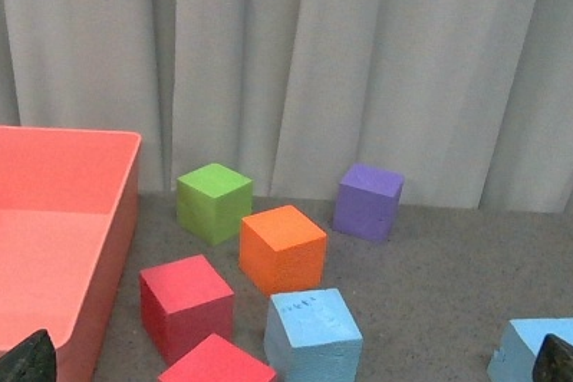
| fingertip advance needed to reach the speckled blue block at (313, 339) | 25.6 centimeters |
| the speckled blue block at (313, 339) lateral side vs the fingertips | Right |
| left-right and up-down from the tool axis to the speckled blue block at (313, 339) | Right by 4.6 centimeters, down by 20.4 centimeters |
